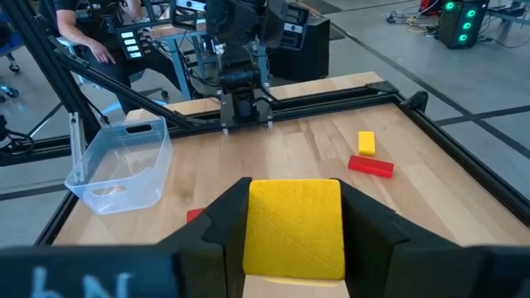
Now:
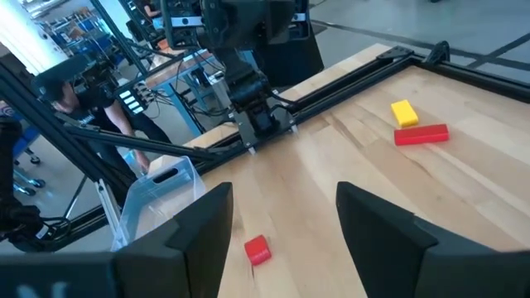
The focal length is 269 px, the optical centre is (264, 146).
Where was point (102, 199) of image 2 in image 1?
[71, 130]
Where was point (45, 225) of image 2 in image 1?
[8, 137]
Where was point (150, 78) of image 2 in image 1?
[157, 27]
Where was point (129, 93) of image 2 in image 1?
[132, 35]
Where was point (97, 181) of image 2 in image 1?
[72, 113]
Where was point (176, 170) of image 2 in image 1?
[150, 127]
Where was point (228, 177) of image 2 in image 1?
[196, 148]
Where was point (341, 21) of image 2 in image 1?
[359, 36]
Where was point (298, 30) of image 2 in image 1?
[293, 39]
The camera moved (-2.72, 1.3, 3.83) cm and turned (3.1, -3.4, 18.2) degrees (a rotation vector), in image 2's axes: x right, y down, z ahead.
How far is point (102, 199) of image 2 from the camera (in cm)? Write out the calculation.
Same point in image 1: (71, 130)
Lens distortion: small
Without the rotation = (71, 130) rotated by (-3.1, 3.4, -18.2) degrees = (100, 201)
Shift in x = 100 - 102 = -2 px, too small to triangulate
Depth by eye ≈ 55.9 cm
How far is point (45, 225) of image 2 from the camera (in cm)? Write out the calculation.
Same point in image 1: (8, 137)
Lens distortion: small
Without the rotation = (8, 137) rotated by (-3.1, 3.4, -18.2) degrees = (46, 226)
Shift in x = 46 - 45 = 1 px, too small to triangulate
Depth by eye ≈ 62.7 cm
